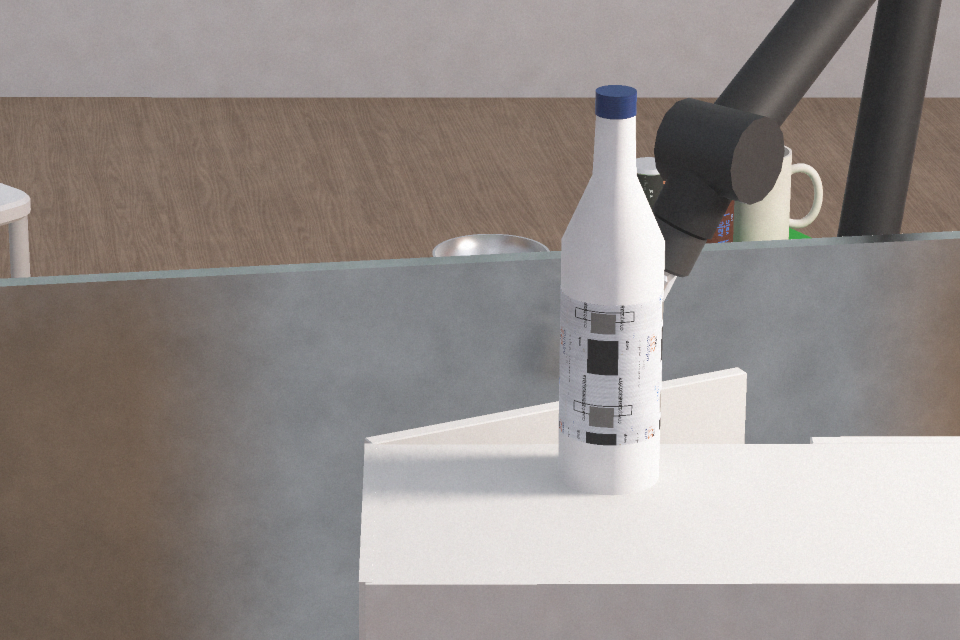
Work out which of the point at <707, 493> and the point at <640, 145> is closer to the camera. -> the point at <707, 493>
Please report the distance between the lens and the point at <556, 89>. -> approx. 6.78 m
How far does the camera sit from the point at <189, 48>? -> approx. 6.73 m
